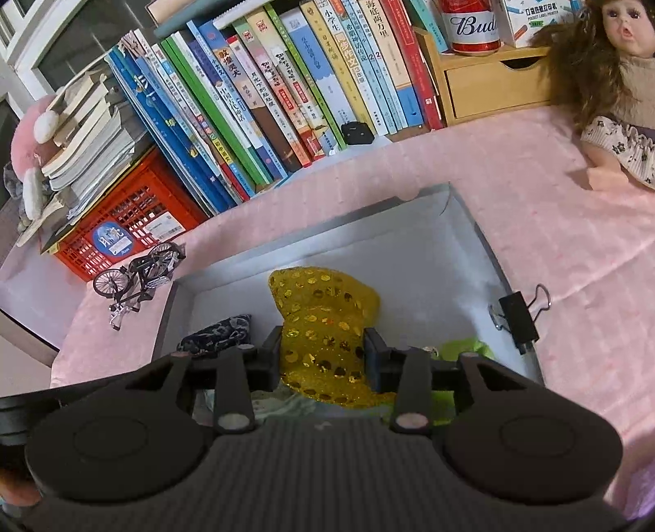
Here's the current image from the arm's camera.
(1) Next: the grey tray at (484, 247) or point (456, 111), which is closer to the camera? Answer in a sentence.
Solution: In this photo, of the grey tray at (484, 247) and point (456, 111), the one closer to the camera is the grey tray at (484, 247).
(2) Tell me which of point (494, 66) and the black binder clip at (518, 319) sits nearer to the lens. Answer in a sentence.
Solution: Of the black binder clip at (518, 319) and point (494, 66), the one nearer the lens is the black binder clip at (518, 319).
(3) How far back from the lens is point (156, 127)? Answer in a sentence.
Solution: Point (156, 127) has a depth from the camera of 327 mm.
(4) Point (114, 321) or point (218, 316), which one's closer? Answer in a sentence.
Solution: Between point (218, 316) and point (114, 321), the one more in the foreground is point (218, 316).
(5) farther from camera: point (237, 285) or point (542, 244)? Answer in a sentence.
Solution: Between point (542, 244) and point (237, 285), the one that lies farther from the camera is point (237, 285).
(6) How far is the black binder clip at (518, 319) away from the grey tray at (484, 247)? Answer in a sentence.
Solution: distance from the black binder clip at (518, 319) to the grey tray at (484, 247) is roughly 63 mm
